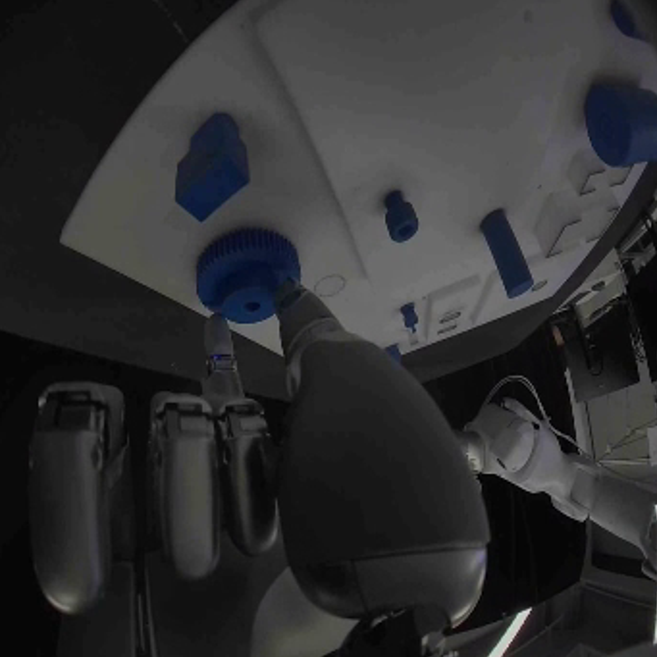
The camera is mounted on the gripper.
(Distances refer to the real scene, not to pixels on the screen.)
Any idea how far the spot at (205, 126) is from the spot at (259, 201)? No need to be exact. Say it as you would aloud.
Four centimetres

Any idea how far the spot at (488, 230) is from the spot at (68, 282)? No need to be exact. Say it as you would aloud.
Twenty-five centimetres

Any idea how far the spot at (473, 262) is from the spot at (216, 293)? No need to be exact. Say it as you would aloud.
Twenty centimetres

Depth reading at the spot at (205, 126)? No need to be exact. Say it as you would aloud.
Seven centimetres

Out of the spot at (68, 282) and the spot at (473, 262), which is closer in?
The spot at (68, 282)

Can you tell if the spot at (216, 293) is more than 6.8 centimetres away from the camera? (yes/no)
Yes

